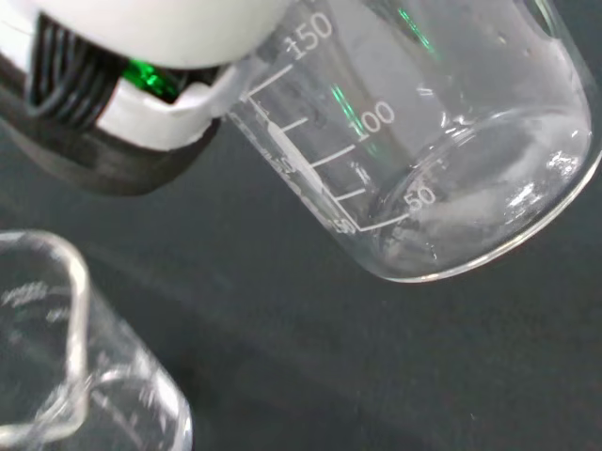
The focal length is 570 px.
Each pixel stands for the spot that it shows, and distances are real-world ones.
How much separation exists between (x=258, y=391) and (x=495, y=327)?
102 millimetres

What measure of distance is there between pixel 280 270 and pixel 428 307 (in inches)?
2.83

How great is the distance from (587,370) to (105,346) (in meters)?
0.203

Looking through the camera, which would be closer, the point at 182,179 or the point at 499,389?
the point at 499,389

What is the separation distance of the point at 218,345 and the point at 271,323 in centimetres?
2.5

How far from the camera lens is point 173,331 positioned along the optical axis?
26.5 cm

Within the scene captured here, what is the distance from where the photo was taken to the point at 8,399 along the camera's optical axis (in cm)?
25.7

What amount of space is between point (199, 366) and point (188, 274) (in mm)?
51

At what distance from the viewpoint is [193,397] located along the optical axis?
0.243 m

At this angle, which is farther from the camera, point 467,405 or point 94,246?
point 94,246

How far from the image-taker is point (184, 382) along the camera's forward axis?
24.8 centimetres

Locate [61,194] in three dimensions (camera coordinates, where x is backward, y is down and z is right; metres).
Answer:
(-0.338, -0.019, -0.141)

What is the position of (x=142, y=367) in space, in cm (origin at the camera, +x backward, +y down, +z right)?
(-25.4, 6.2, -7.1)

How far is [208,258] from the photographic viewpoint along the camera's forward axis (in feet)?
0.948

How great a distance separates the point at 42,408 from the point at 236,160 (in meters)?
0.160

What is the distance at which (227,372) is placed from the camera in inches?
9.73

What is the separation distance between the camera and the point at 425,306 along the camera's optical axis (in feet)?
0.821

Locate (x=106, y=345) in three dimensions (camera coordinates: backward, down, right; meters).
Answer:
(-0.264, 0.054, -0.090)

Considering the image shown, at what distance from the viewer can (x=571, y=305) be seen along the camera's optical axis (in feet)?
0.786

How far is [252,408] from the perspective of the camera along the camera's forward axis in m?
0.235

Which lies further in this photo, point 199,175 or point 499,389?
point 199,175
